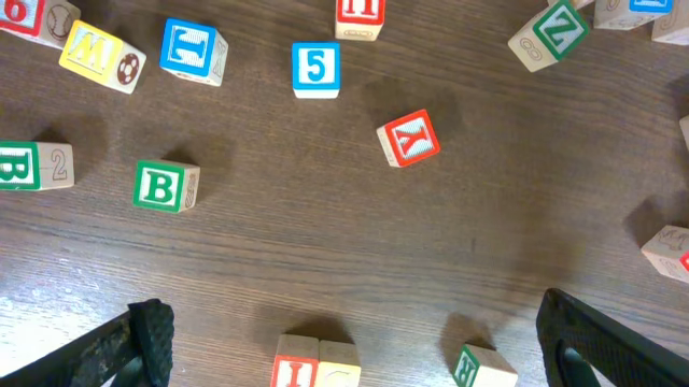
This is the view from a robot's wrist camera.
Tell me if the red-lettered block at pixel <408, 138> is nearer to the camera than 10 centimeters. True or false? False
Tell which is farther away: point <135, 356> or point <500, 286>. point <500, 286>
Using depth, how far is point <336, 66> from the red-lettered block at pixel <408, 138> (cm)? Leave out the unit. 6.5
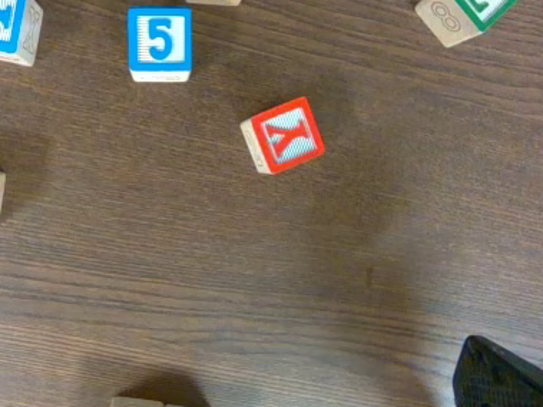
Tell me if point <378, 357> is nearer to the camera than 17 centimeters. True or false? False
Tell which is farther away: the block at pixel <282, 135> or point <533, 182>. point <533, 182>
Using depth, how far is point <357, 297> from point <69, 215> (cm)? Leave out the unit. 17.1
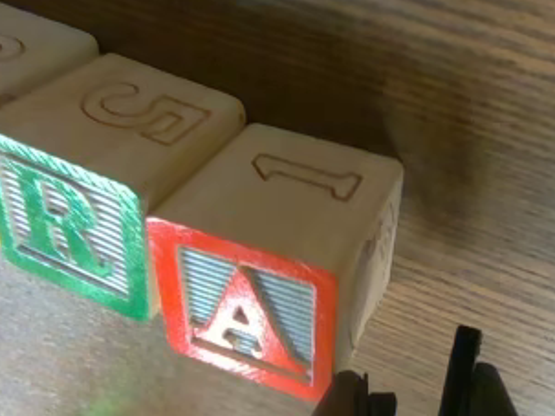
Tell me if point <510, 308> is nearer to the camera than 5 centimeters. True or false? False
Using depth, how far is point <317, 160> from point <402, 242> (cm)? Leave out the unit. 2.5
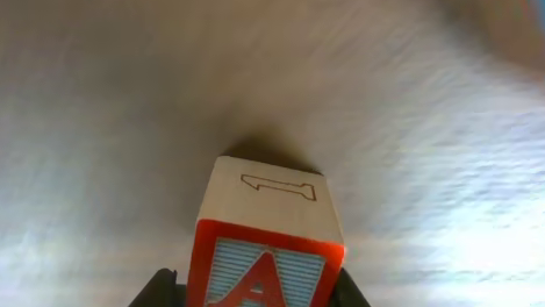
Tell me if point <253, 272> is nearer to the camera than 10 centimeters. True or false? True
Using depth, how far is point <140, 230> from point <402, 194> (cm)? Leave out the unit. 7.6
